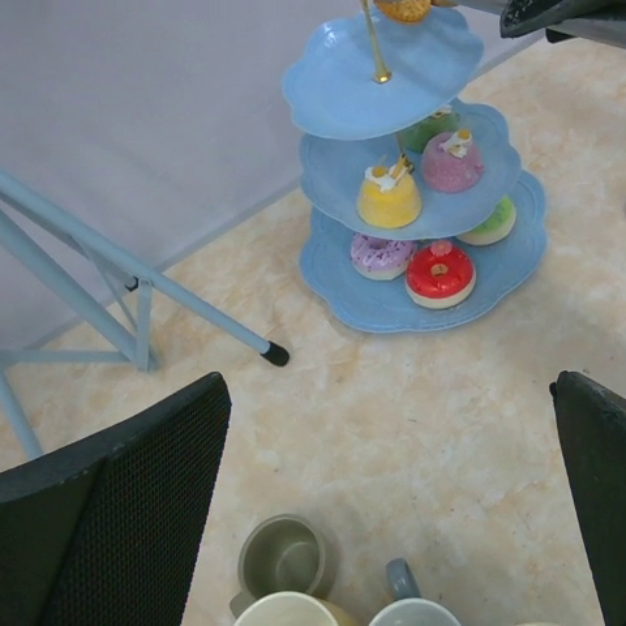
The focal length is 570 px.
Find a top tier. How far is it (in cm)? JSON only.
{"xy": [348, 110], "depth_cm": 42.3}
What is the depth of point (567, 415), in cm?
13.7
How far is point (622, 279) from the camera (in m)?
0.531
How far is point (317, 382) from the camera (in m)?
0.541
